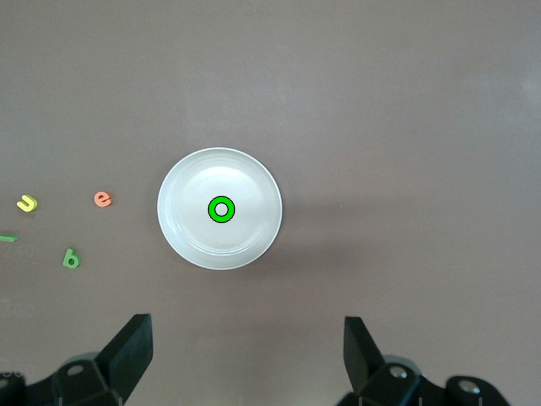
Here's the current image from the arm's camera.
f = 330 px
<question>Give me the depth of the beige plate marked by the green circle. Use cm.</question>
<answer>54.4 cm</answer>
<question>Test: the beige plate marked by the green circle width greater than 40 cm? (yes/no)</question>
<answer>no</answer>
